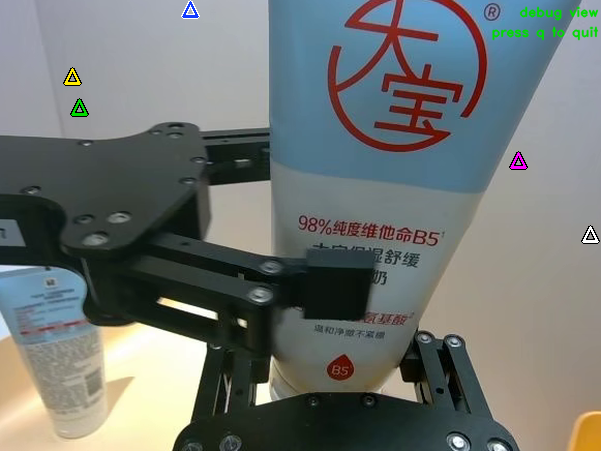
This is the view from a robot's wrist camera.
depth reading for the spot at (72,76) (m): 0.59
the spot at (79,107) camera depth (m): 0.61
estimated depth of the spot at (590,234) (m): 0.28
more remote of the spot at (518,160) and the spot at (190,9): spot at (190,9)
